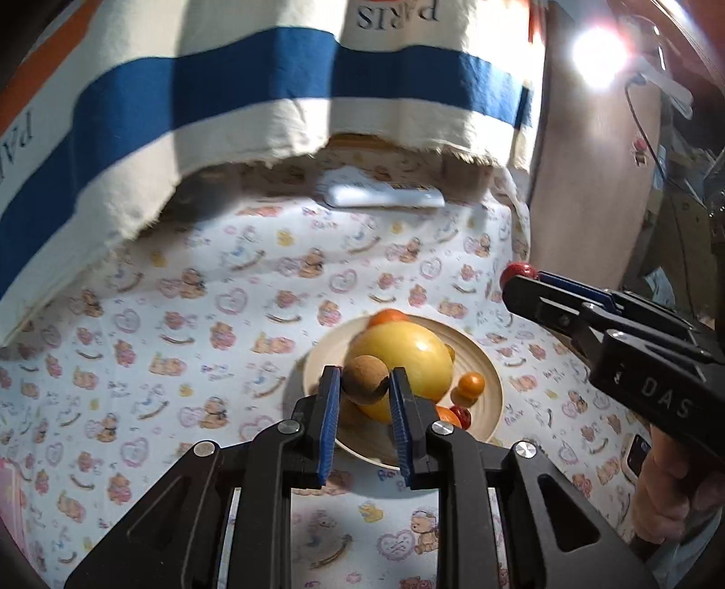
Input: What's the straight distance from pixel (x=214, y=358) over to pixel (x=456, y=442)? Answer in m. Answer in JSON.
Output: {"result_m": 0.283}
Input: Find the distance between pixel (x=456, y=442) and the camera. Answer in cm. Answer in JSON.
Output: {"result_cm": 7.1}
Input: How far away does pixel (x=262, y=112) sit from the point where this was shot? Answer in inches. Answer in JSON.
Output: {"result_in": 6.1}
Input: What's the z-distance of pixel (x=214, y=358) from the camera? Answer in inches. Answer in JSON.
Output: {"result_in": 10.9}
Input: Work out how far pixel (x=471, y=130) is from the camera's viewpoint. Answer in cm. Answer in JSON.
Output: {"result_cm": 22.2}
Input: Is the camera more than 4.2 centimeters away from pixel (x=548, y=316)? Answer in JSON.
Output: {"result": true}
